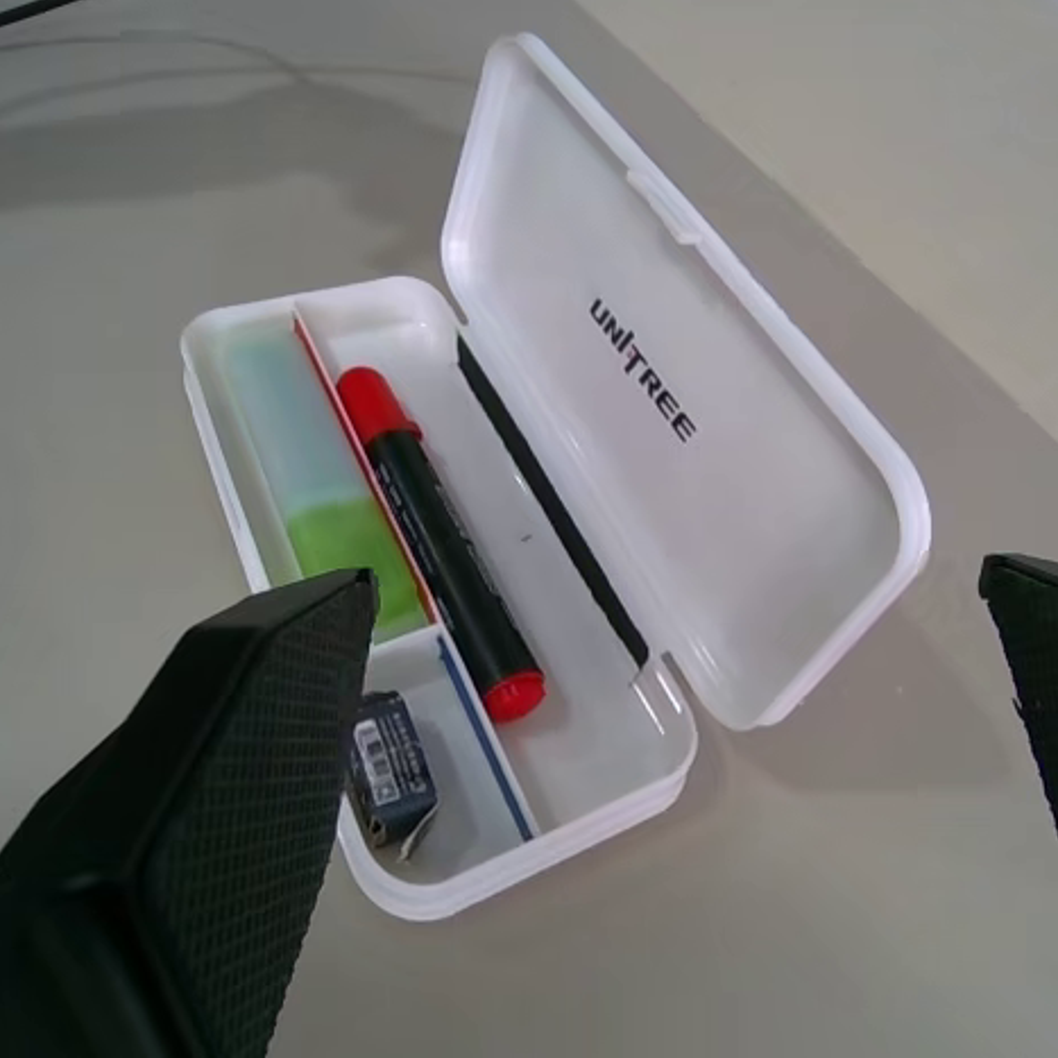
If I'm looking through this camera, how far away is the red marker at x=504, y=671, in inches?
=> approx. 8.8 inches
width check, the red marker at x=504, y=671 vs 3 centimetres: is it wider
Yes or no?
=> no
